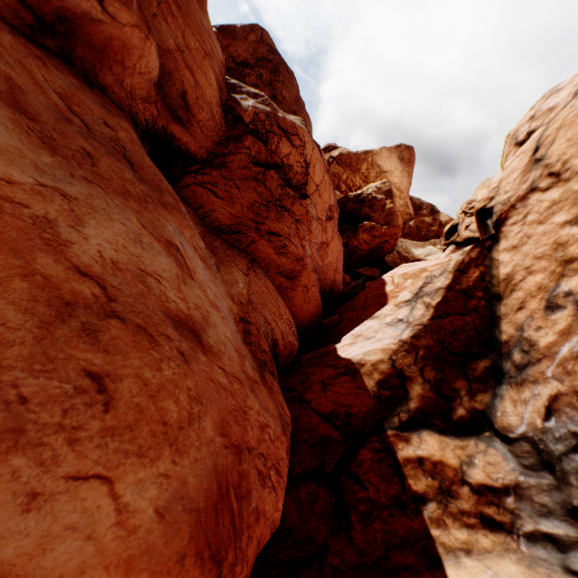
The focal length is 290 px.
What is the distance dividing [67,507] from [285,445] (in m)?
4.10

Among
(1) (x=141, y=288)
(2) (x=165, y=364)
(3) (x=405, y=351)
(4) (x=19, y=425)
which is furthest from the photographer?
(3) (x=405, y=351)

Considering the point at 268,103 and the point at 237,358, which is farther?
the point at 268,103

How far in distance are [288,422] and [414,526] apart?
434 cm

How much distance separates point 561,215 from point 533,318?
322cm

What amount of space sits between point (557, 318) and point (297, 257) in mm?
9942

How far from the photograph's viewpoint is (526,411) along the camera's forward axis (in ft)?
26.8

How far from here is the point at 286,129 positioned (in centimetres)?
2003

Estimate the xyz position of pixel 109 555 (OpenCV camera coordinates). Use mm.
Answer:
(-1978, 2945, 3189)

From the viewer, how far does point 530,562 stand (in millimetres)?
6566

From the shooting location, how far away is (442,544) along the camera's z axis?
7.14 metres

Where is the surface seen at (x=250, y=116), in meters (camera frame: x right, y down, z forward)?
(-2.49, -11.15, 18.73)

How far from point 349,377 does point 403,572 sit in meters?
4.75

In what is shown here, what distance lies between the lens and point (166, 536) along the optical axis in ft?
12.0

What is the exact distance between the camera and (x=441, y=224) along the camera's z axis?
5206cm

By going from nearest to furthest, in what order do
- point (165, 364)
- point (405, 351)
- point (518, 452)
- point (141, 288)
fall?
point (165, 364)
point (141, 288)
point (518, 452)
point (405, 351)

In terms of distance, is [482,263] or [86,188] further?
[482,263]

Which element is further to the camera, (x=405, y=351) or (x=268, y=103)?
(x=268, y=103)

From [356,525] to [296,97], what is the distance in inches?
1636

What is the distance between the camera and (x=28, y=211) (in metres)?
4.31

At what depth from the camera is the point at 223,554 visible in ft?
13.2

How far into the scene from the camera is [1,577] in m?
2.90

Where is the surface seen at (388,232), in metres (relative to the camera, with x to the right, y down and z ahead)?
(13.01, -7.36, 37.69)
